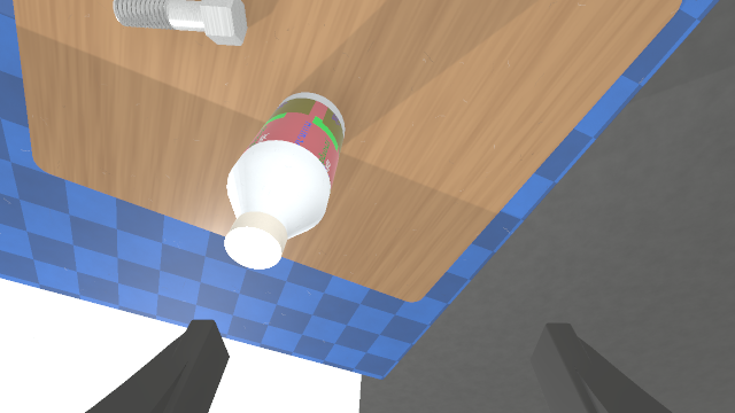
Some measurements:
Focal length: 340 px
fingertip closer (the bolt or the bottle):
bottle
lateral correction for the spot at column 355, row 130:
left
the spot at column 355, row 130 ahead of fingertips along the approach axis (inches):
9
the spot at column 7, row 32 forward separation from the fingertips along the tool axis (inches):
9
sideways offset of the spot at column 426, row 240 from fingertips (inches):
2 to the right
